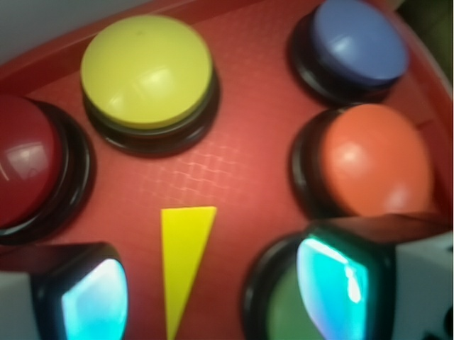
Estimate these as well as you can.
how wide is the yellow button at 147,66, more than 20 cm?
Nope
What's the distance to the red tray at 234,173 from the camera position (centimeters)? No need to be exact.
15 cm or so.
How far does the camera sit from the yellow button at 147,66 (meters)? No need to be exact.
Its depth is about 0.12 m.
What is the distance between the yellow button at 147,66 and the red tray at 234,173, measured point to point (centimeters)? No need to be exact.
roughly 8 cm
